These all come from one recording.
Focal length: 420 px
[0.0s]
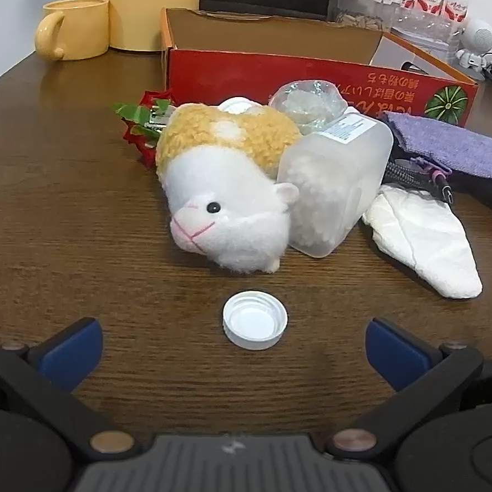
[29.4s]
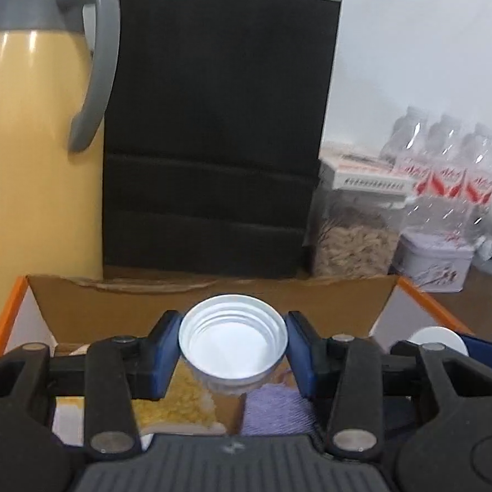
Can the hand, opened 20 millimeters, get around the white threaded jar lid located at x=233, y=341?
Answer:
no
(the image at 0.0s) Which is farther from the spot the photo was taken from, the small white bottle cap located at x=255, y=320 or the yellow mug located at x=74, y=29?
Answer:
yellow mug
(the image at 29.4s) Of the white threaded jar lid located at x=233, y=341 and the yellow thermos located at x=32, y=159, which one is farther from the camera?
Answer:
yellow thermos
